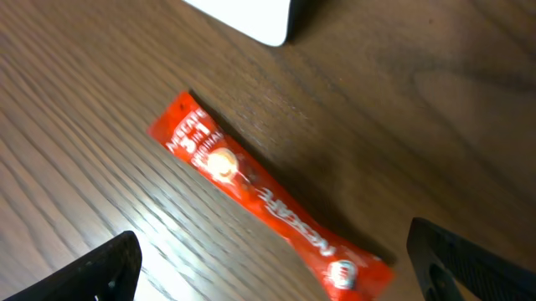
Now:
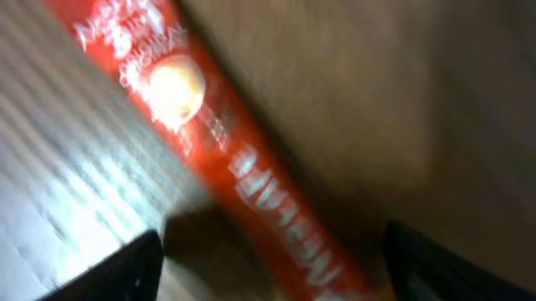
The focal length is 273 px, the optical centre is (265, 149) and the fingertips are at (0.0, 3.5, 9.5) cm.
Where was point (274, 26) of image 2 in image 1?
[273, 119]
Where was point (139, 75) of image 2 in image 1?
[201, 161]
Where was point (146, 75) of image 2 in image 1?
[205, 160]
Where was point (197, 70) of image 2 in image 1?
[231, 154]
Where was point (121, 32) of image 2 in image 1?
[189, 142]
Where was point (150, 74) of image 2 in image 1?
[207, 159]
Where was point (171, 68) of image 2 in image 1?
[217, 155]
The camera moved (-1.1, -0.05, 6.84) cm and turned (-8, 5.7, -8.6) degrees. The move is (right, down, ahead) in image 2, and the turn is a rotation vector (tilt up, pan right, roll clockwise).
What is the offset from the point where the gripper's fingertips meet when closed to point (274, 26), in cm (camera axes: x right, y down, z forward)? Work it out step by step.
Same point in image 1: (273, 119)
Lens distortion: small
Corrected for the turn = (273, 119) rotated by (8, -5.7, 8.6) degrees = (253, 79)
Shift in y = 79 − 26 = 53 px
Pixels from centre = 79 − 149 = -70 px
Depth = (focal length × move down − pixels from centre × move ahead) / shift = (273 × (-0.05) − (-70) × 6.84) / 53 = (-13.65 − (-478.8)) / 53 = 465.15 / 53 = 8.8 cm
Right of the camera = (x − centre x) × depth / focal length = (274 − 265) × 8.8 / 273 = 0.3 cm
Down from the camera = (y − centre y) × depth / focal length = (26 − 149) × 8.8 / 273 = -4.0 cm
Offset = (right, down, depth) − fingertips = (0.3, -4.0, 8.8) − (0.0, 3.5, 9.5) = (0.3, -7.5, -0.7) cm
Between the fingers? no
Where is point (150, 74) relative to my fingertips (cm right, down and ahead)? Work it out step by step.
Same point in image 1: (207, 159)
Lens distortion: small
Corrected for the turn = (207, 159) rotated by (8, -5.7, 8.6) degrees = (179, 109)
Shift in y = 109 − 74 = 35 px
Pixels from centre = 109 − 149 = -40 px
Depth = (focal length × move down − pixels from centre × move ahead) / shift = (273 × (-0.05) − (-40) × 6.84) / 35 = (-13.65 − (-273.6)) / 35 = 259.95 / 35 = 7.4 cm
Right of the camera = (x − centre x) × depth / focal length = (150 − 265) × 7.4 / 273 = -3.1 cm
Down from the camera = (y − centre y) × depth / focal length = (74 − 149) × 7.4 / 273 = -2.0 cm
Offset = (right, down, depth) − fingertips = (-3.1, -2.0, 7.4) − (0.0, 3.5, 9.5) = (-3.1, -5.5, -2.1) cm
Between the fingers? no
